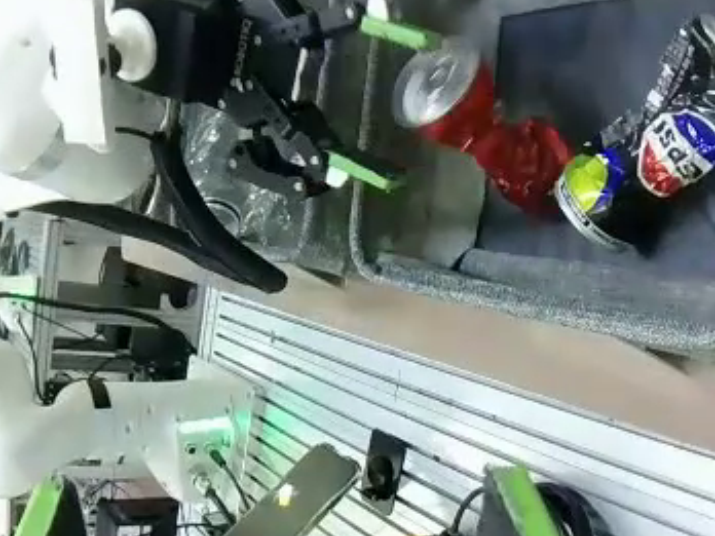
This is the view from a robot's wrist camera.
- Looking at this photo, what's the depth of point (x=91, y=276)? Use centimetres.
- 269.6 cm
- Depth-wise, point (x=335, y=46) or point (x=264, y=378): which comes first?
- Point (x=335, y=46)
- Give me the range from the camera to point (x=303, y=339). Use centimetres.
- 94.0 cm
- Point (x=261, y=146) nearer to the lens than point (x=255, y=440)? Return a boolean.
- True
